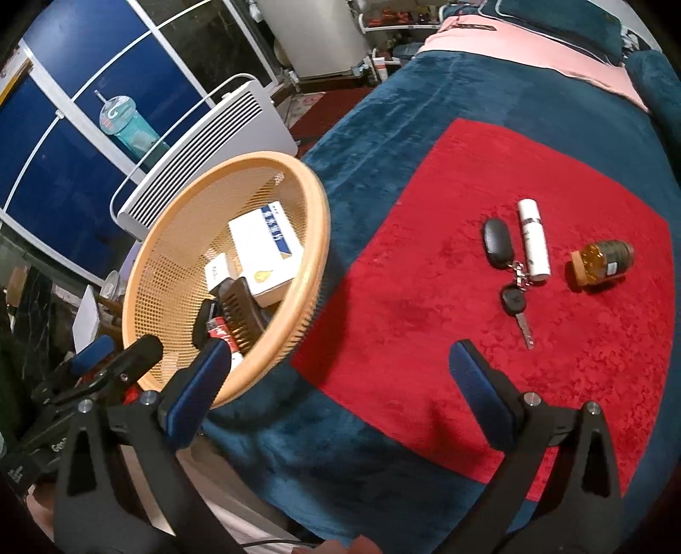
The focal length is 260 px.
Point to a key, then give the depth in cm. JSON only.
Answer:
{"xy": [517, 303], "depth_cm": 20.9}

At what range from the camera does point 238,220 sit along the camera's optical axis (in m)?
0.277

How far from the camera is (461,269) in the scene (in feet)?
0.797

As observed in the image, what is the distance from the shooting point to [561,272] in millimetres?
207

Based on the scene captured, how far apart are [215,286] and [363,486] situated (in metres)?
0.273

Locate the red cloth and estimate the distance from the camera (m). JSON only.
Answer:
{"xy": [426, 298], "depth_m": 0.240}

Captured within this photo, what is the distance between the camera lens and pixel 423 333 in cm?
22.7

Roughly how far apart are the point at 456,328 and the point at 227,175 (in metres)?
0.303

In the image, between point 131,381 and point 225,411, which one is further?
point 225,411

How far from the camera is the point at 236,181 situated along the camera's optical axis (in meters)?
0.289

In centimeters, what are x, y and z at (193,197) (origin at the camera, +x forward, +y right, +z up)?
(29.7, -18.5, 9.7)

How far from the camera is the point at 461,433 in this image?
176mm

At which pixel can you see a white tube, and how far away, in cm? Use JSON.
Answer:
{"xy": [533, 239], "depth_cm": 21.5}

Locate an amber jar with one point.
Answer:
(601, 260)

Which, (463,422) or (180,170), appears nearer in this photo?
(463,422)

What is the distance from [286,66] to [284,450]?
2132 mm

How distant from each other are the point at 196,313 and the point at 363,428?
257 mm

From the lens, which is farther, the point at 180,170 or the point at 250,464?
the point at 180,170

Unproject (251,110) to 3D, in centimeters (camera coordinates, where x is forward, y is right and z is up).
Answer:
(83.4, -32.5, 62.4)

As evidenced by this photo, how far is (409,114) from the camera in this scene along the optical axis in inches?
14.69

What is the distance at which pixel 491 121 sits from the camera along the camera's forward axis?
0.319m
